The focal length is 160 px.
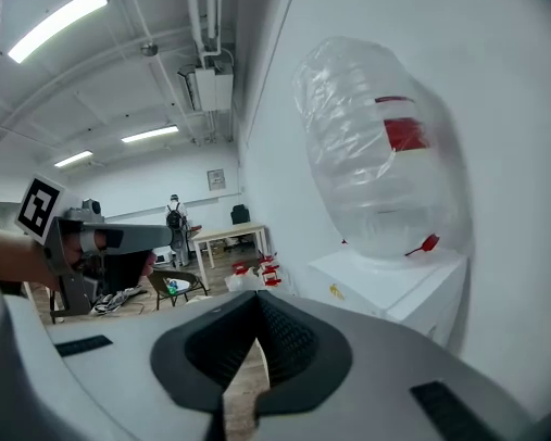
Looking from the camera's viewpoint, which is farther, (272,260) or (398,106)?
(272,260)

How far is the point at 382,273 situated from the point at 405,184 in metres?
0.173

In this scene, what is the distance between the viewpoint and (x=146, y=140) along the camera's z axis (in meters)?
3.090

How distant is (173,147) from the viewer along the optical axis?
12.001 feet

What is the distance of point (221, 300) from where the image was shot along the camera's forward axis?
0.096 meters

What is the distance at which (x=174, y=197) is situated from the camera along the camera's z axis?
3.100 metres

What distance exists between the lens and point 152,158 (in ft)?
11.613

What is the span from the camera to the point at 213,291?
208.1 centimetres

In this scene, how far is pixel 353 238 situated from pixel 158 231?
1.203 ft

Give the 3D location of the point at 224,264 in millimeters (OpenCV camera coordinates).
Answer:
(-1008, 893, 3147)

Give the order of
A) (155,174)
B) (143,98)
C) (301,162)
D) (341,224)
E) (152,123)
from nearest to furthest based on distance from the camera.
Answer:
(341,224) < (301,162) < (143,98) < (152,123) < (155,174)

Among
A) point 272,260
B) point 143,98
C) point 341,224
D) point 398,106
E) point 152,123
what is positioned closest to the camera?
point 398,106

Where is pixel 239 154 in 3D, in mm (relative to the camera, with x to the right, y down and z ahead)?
(-856, -1598, 3729)

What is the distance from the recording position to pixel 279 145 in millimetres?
1279

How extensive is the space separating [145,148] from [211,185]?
215.0 centimetres

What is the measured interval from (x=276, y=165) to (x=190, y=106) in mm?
2320

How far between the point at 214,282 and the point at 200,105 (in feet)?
9.528

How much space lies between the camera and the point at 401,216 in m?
0.253

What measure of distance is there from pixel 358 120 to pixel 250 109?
2.207 meters

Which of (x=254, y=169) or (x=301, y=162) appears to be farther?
(x=254, y=169)

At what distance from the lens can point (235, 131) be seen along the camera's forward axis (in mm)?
3507

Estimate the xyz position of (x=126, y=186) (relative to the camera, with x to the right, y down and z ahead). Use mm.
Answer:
(-4094, -893, 3429)

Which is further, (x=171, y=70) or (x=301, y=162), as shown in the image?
(x=171, y=70)
